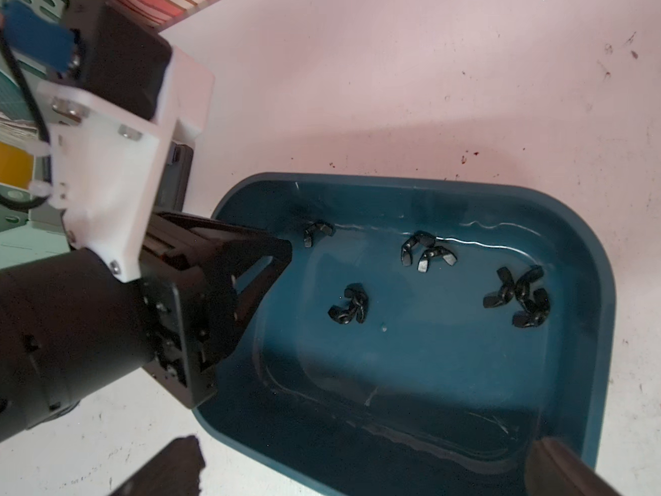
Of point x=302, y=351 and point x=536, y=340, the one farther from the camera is point x=302, y=351.
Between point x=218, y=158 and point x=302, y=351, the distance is 21 centimetres.
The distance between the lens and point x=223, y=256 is 18 centimetres.
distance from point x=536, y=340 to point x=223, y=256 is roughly 19 centimetres
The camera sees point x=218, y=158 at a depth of 37 centimetres.
